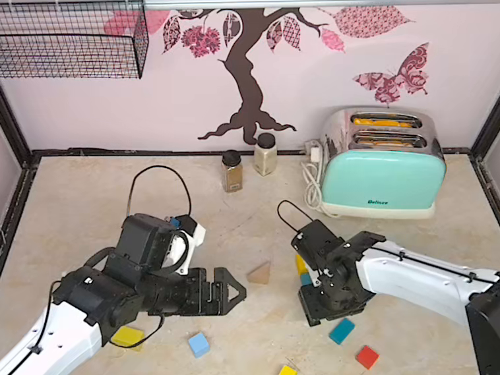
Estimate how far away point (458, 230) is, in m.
1.082
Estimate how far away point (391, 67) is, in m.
1.105
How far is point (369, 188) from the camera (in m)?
1.038
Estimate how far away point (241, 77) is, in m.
1.122
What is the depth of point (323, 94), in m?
1.165
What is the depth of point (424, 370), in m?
0.886
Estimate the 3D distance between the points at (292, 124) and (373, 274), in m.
0.662
